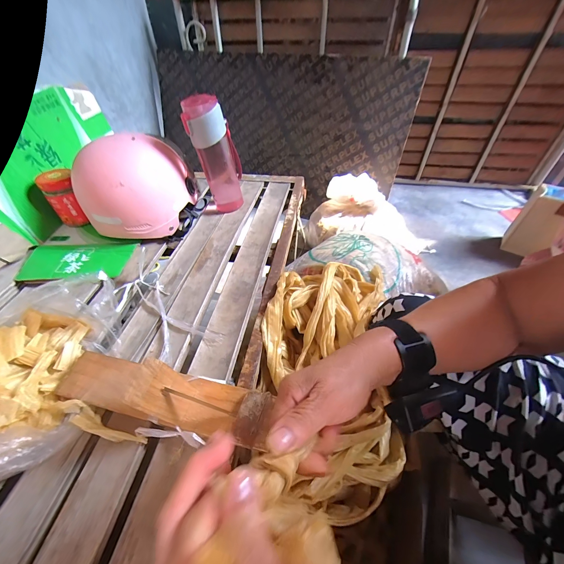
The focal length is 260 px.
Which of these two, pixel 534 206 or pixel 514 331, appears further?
pixel 534 206

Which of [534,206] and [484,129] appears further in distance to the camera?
[484,129]

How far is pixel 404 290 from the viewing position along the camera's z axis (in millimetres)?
660

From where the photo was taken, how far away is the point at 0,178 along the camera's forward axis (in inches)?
19.26

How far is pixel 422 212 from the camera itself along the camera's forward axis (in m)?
1.437

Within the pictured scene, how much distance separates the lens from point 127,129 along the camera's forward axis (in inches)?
47.98

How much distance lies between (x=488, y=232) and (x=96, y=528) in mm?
1711

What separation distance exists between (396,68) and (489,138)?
0.999m

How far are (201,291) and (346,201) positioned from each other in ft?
2.519

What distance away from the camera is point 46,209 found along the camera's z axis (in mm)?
564

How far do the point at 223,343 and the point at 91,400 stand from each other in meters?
0.171

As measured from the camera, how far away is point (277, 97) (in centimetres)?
112.7

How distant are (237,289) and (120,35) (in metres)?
1.412

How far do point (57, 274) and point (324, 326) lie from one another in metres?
0.494

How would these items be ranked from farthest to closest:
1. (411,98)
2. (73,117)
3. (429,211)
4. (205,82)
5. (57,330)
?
(429,211)
(205,82)
(411,98)
(73,117)
(57,330)

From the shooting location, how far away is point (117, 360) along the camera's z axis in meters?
0.350

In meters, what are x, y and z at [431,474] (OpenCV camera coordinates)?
(0.322, 0.416, 0.560)

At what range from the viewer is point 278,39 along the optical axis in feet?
3.996

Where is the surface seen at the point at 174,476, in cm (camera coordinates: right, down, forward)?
(-12.1, 21.9, 29.1)

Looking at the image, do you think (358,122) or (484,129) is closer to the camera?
(358,122)

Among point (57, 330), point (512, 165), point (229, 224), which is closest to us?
point (57, 330)

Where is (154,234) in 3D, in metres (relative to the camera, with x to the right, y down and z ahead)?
(-0.266, -0.099, 0.539)

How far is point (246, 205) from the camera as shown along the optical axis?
25.03 inches
